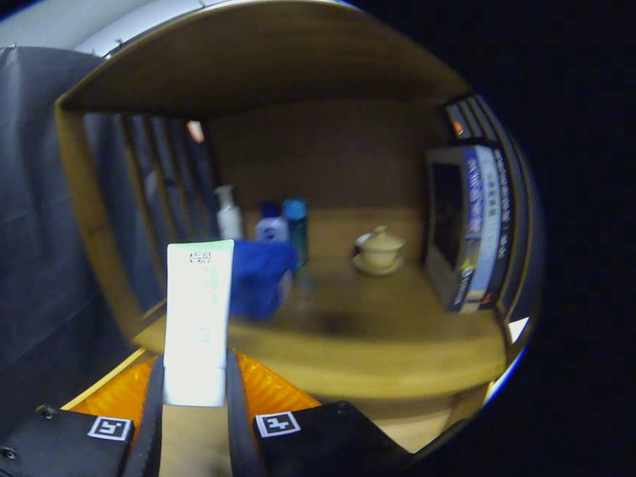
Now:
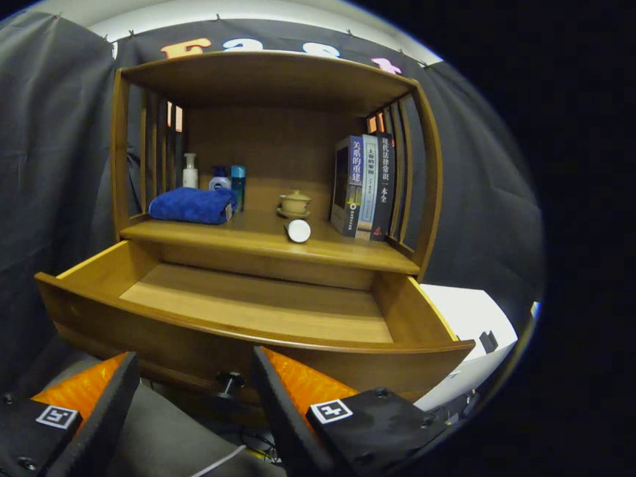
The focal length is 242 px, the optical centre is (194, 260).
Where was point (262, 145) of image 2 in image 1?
[323, 160]
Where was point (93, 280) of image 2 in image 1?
hidden
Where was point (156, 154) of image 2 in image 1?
[164, 208]
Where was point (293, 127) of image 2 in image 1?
[359, 127]
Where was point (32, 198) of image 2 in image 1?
[54, 261]
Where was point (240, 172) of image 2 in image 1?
[299, 210]
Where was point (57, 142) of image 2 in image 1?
[66, 190]
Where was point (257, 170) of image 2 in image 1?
[321, 199]
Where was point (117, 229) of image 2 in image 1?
[128, 339]
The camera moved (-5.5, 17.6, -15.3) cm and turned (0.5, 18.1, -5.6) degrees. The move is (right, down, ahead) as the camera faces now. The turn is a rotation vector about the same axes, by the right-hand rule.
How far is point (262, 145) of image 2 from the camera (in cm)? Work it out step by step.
Same point in image 1: (323, 160)
Lens distortion: too large to triangulate
Estimated depth ≈ 59.7 cm
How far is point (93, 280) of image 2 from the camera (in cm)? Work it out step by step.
Same point in image 1: hidden, so can't triangulate
Estimated depth ≈ 34.6 cm
